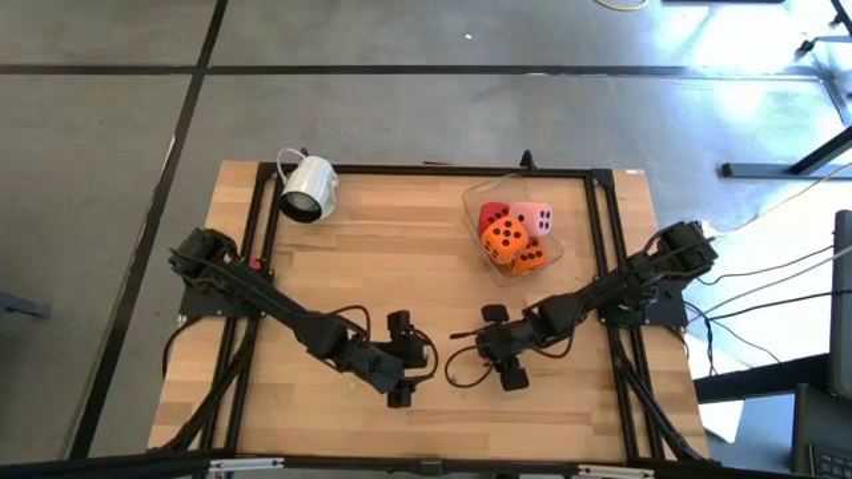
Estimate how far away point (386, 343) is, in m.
0.778
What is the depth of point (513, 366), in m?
0.905
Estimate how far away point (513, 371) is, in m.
0.890
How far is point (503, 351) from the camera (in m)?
0.797
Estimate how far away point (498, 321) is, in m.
0.954
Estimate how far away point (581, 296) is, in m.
0.757
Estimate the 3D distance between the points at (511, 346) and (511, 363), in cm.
14.2
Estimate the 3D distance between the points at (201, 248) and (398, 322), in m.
0.369
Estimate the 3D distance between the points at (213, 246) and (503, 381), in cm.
61.4
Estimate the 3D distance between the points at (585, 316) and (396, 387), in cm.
37.3
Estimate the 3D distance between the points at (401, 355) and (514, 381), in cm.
27.3
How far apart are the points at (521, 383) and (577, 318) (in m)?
0.213
